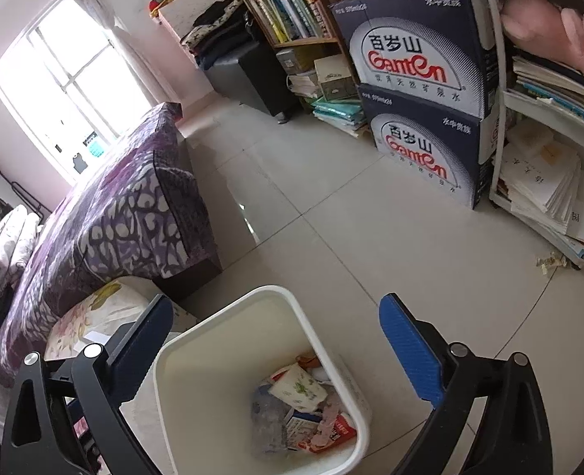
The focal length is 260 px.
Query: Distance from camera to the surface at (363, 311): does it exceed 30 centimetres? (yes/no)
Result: yes
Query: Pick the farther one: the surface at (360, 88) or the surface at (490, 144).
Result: surface at (360, 88)
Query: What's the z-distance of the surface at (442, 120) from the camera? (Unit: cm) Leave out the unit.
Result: 41.0
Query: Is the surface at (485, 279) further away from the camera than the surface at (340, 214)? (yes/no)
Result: no
